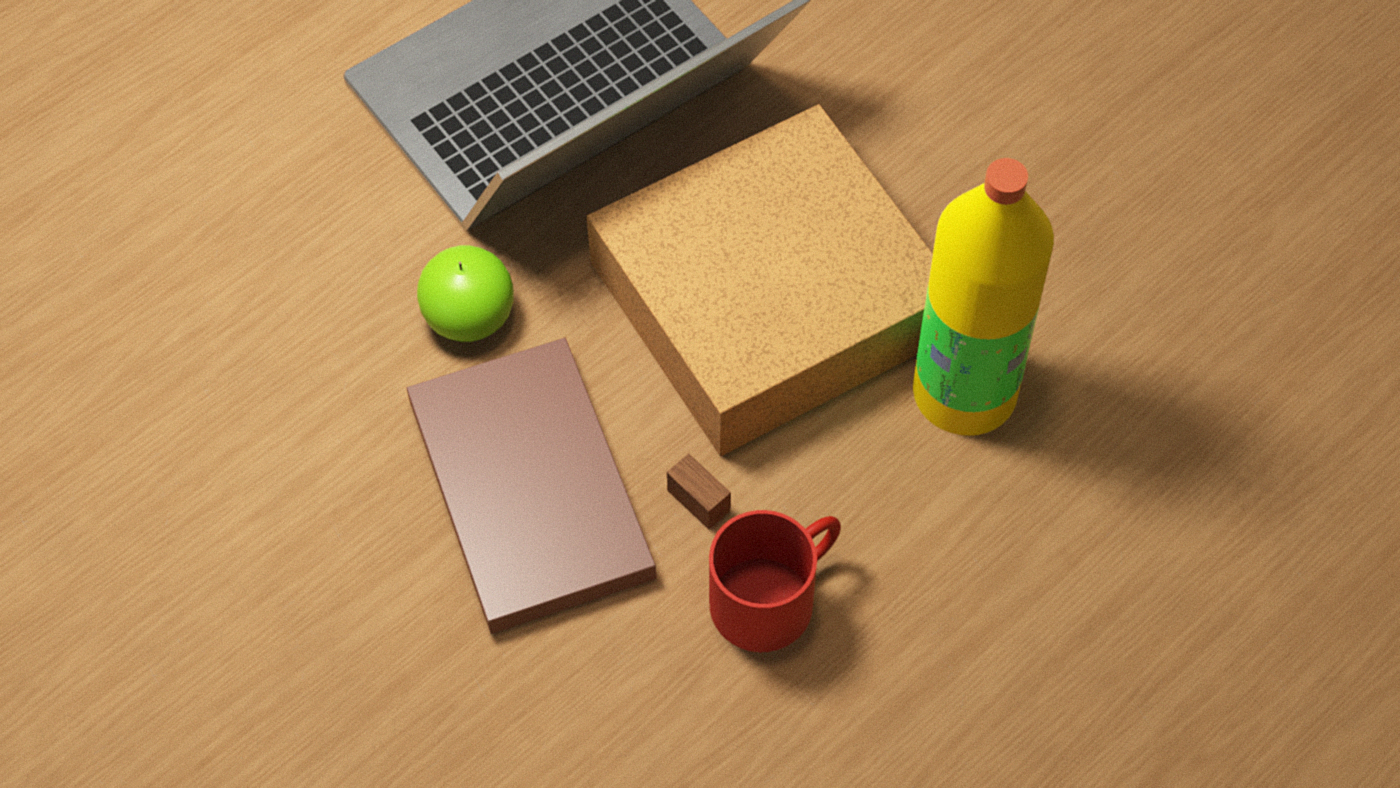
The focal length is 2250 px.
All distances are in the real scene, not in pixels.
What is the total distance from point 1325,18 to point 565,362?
791mm

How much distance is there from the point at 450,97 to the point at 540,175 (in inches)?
6.89

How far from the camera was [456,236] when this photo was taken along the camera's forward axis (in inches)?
77.51

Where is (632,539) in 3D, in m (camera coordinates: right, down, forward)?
(-0.054, 0.116, 1.793)

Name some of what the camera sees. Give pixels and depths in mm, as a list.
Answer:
- laptop (542, 88): 2032 mm
- box (766, 277): 1858 mm

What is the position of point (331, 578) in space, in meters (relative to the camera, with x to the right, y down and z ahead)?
(-0.296, 0.148, 1.806)

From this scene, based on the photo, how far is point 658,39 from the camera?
2.059m

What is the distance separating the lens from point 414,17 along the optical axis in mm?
2090

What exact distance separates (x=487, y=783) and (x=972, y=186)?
685 mm

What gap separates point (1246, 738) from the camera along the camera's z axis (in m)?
1.734

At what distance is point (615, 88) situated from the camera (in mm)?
2033

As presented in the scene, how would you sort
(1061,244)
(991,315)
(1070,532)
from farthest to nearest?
(1061,244) → (1070,532) → (991,315)

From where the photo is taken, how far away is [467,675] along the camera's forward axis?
176.4 cm

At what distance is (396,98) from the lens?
2.029 metres

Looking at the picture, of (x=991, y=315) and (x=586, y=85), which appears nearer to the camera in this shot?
(x=991, y=315)

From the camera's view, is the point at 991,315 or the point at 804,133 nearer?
the point at 991,315

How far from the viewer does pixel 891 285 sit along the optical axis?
72.95 inches

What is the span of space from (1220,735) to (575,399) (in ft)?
1.904
